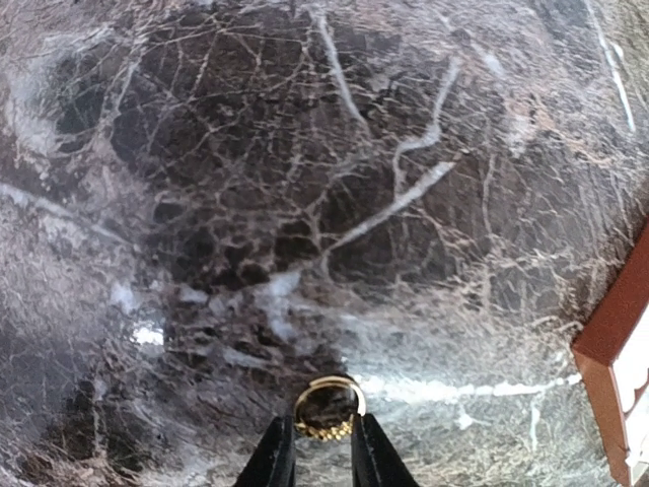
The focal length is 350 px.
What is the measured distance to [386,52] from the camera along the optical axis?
88mm

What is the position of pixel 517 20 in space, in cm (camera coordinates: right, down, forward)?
(7.4, -8.2, 9.4)

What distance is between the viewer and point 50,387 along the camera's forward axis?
0.268 feet

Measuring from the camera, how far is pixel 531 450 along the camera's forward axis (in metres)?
0.129

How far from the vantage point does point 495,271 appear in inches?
4.14

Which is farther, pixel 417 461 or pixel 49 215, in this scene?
pixel 417 461

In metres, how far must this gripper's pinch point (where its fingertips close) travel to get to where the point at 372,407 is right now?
0.019

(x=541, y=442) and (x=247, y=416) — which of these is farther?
(x=541, y=442)

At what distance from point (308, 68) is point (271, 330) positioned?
71mm

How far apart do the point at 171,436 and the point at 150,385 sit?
2.0 cm

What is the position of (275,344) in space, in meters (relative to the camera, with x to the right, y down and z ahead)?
(-0.011, 0.028, 0.094)

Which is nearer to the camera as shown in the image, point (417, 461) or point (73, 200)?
point (73, 200)

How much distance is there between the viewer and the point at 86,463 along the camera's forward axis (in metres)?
0.087

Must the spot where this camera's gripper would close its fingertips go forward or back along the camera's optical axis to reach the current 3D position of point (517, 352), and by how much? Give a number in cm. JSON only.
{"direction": "forward", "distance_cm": 2.1}

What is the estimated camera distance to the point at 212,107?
8.1cm

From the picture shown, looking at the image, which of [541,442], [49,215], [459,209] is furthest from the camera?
[541,442]

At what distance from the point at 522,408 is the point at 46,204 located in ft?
0.616

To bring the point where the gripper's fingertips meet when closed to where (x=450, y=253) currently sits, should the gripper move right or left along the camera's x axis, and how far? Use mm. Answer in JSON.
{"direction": "right", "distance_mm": 38}

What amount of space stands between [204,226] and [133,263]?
0.072ft

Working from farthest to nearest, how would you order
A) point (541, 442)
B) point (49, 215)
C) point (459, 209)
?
point (541, 442) > point (459, 209) > point (49, 215)

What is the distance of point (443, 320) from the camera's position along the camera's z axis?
0.340ft

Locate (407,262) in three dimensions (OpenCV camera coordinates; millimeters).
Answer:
(26, 5, 98)

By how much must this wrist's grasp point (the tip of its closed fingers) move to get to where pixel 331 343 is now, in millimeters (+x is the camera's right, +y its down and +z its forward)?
(2, -26, 4)

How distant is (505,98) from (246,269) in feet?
0.322

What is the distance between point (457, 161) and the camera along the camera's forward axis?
97 mm

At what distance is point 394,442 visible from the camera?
4.25 inches

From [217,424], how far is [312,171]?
79 millimetres
